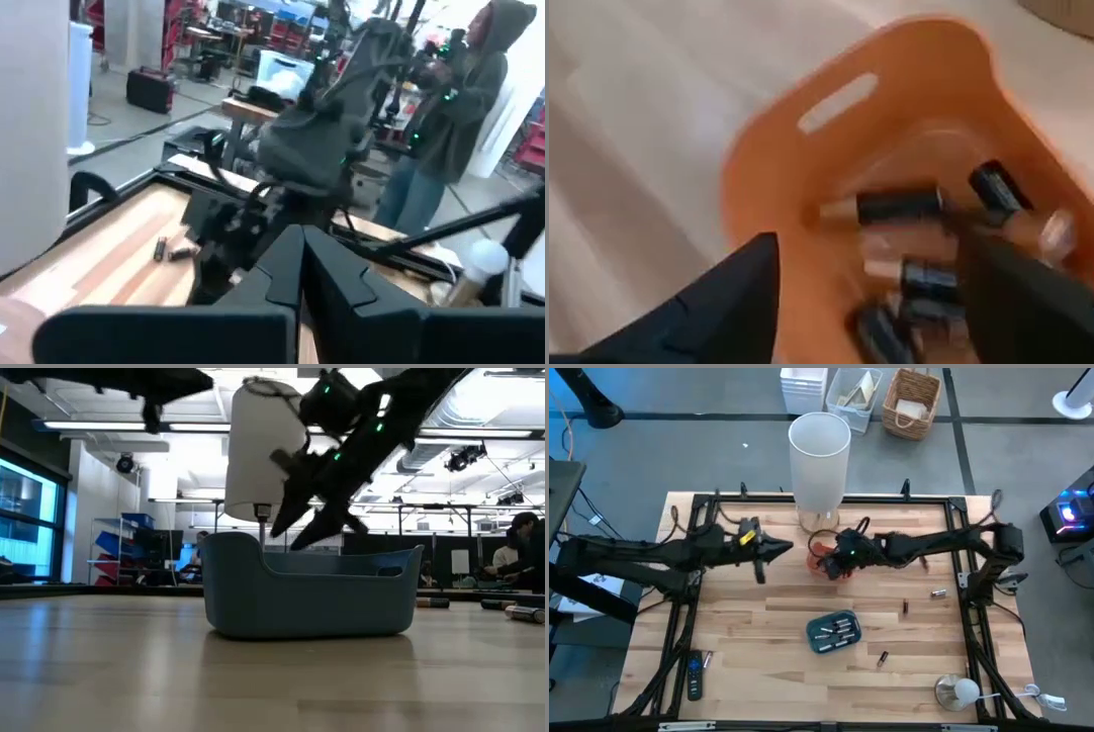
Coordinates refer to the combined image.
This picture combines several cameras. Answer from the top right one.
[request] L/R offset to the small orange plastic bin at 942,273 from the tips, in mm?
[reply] 32 mm to the right, approximately.
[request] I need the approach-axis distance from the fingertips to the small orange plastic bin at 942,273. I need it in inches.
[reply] Something like 2.2 in.
